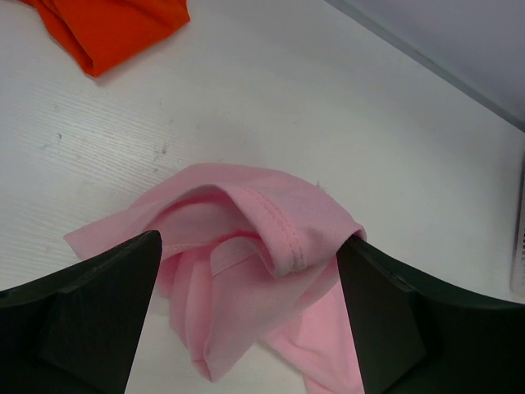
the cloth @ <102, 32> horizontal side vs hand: left
